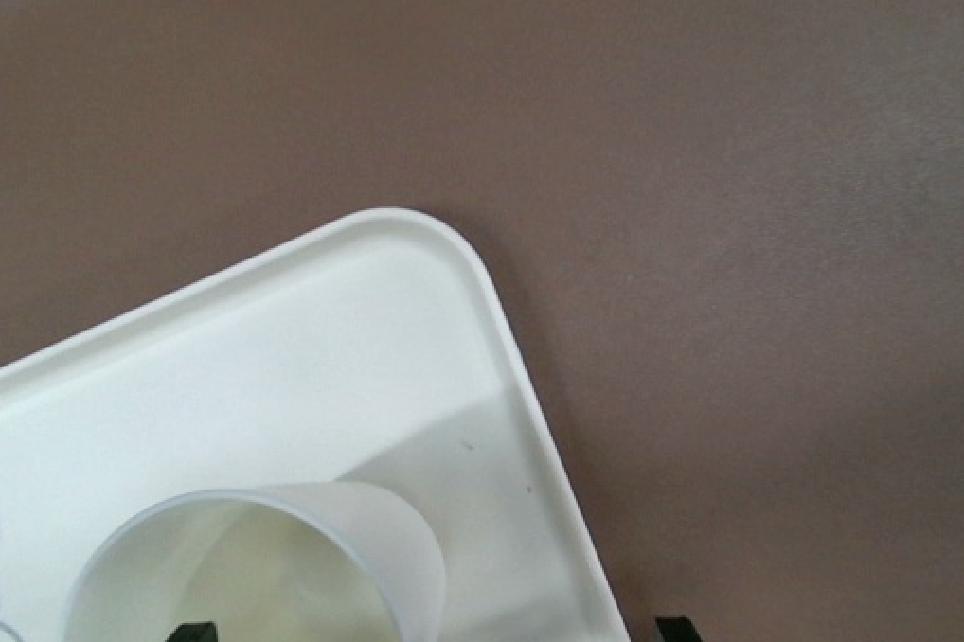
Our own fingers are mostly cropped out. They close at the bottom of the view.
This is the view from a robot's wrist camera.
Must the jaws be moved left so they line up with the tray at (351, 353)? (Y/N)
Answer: Y
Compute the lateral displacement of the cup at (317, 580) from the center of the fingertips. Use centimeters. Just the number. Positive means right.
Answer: -4.0
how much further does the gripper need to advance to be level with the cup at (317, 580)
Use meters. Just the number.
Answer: 0.060
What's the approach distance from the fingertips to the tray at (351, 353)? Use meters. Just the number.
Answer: 0.069
